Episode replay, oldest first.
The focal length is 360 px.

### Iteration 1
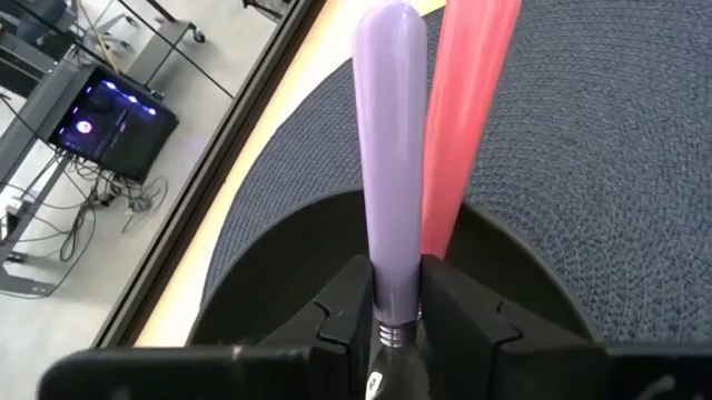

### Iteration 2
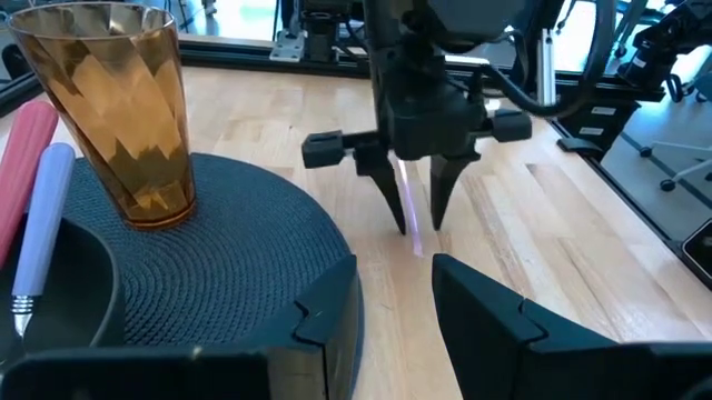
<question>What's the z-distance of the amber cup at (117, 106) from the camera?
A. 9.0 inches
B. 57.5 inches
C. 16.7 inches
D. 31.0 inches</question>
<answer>A</answer>
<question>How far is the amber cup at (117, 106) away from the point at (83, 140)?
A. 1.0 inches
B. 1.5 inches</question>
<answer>B</answer>
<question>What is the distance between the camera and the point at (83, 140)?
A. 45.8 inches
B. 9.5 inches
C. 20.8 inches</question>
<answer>B</answer>
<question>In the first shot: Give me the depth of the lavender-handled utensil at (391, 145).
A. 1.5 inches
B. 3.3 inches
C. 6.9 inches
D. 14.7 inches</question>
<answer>B</answer>
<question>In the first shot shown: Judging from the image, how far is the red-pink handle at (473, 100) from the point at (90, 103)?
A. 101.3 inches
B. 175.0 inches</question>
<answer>A</answer>
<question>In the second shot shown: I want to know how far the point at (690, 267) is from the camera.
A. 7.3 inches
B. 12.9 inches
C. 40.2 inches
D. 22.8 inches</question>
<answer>B</answer>
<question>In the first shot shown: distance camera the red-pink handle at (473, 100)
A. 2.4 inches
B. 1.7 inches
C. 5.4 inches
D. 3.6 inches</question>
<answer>D</answer>
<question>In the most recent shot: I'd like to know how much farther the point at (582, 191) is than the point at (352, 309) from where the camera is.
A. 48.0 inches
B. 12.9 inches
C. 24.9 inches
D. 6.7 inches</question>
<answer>B</answer>
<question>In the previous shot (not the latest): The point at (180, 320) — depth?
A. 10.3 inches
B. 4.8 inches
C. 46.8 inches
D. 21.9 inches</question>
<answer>A</answer>
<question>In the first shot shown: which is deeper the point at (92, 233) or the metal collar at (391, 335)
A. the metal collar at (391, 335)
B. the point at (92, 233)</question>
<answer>B</answer>
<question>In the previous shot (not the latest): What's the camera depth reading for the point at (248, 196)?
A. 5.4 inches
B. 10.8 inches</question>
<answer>B</answer>
